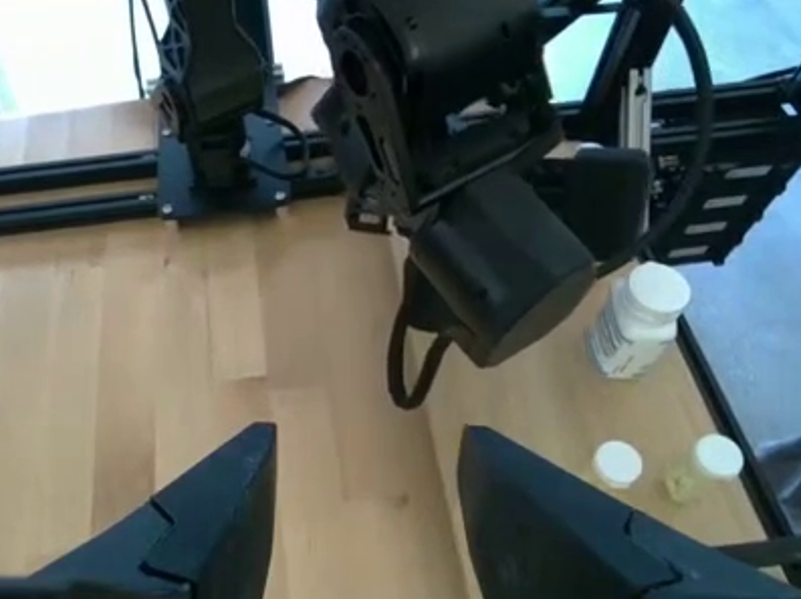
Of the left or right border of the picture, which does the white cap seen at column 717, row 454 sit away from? left
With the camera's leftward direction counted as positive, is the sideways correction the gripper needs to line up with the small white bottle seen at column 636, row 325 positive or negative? negative
